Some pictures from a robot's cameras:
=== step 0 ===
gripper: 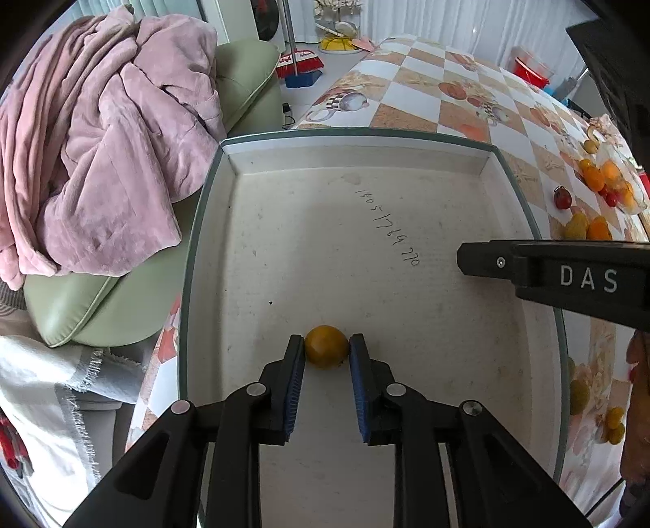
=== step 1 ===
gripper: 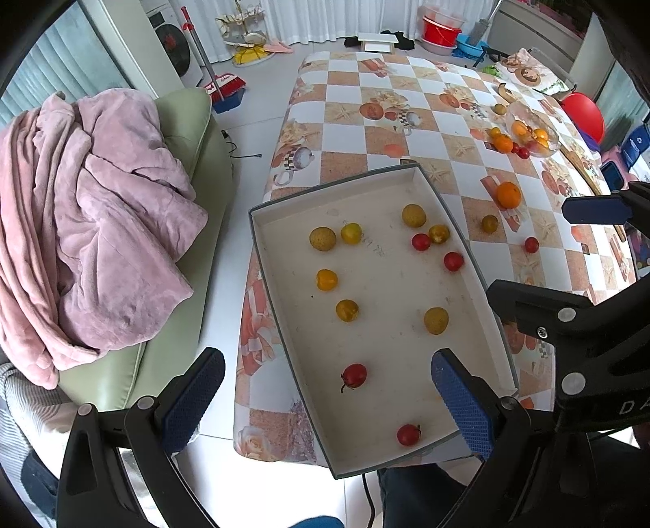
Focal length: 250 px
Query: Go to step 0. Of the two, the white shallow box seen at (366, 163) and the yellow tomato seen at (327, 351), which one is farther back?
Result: The white shallow box, by depth.
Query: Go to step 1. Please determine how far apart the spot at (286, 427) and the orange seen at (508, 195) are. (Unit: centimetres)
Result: 38.8 centimetres or so.
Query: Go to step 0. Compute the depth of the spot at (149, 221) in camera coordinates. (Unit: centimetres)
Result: About 33.5 centimetres.
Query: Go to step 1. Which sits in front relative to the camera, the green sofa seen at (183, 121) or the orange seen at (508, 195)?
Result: Should be the orange.
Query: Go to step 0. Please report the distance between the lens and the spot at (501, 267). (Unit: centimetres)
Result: Roughly 10.0 centimetres.
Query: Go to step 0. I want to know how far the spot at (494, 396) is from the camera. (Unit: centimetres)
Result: Close to 11.4 centimetres.
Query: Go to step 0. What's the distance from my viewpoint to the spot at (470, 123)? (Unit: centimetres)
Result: Approximately 20.6 centimetres.
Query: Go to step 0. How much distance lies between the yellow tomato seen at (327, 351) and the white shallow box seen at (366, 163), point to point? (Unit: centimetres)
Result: 13.3 centimetres
